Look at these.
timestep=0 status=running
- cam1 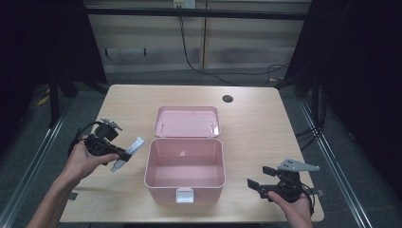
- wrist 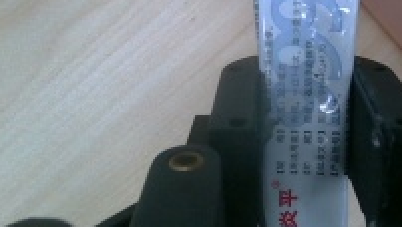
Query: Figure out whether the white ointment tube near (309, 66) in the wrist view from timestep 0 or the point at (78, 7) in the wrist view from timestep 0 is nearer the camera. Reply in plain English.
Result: The white ointment tube near (309, 66) in the wrist view from timestep 0, it seems.
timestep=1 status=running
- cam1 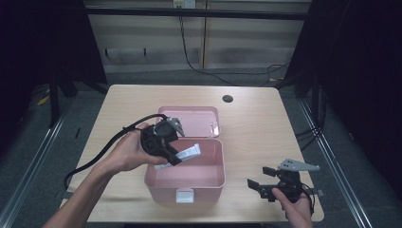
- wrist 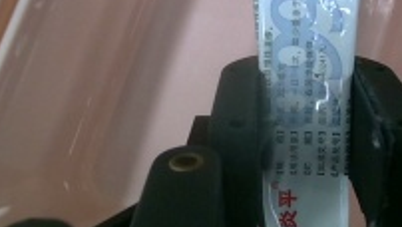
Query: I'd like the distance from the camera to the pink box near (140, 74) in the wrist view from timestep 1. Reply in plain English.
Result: It's 26.9 cm away.
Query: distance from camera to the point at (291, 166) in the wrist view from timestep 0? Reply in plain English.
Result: About 9.7 cm from the camera.
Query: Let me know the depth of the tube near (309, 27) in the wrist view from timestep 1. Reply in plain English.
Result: Maybe 8.8 cm.
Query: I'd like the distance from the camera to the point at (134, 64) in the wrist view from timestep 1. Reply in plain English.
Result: Estimated at 26.8 cm.
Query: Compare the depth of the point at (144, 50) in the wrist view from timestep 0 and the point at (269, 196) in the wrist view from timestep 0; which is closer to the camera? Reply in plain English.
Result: The point at (269, 196) in the wrist view from timestep 0 is closer.
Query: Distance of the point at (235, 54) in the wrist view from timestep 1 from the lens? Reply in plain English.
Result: 26.7 cm from the camera.
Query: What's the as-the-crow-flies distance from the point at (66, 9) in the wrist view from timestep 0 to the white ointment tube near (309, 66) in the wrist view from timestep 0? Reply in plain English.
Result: They're about 13.7 cm apart.
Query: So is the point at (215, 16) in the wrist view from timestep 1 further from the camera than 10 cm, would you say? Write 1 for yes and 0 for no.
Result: 1
